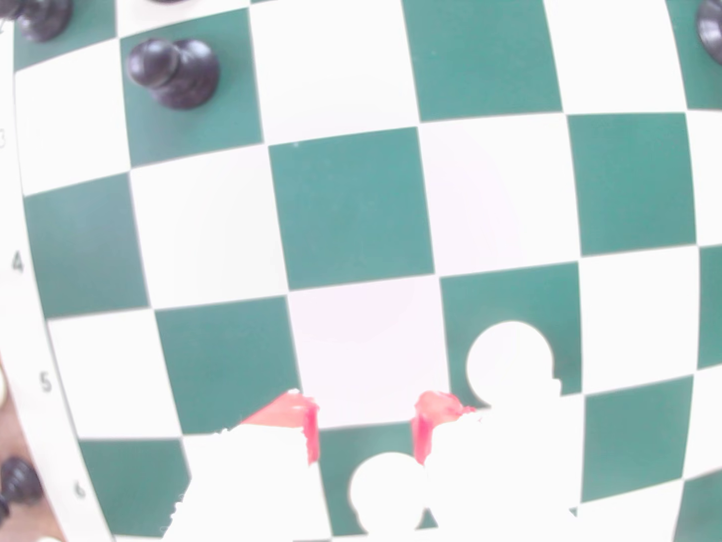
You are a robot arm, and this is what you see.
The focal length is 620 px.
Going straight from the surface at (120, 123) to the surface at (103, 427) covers 8.7 cm.
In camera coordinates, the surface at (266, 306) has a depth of 15.5 cm.
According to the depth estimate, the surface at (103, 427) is 16.4 cm from the camera.
